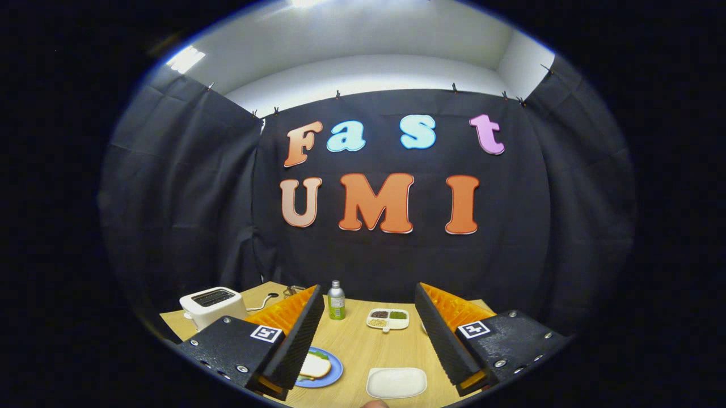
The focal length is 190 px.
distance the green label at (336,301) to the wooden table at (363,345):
0.217 m.
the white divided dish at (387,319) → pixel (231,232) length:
1.140 m.
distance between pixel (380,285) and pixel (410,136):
0.902 m.
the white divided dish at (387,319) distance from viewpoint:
0.589 m.
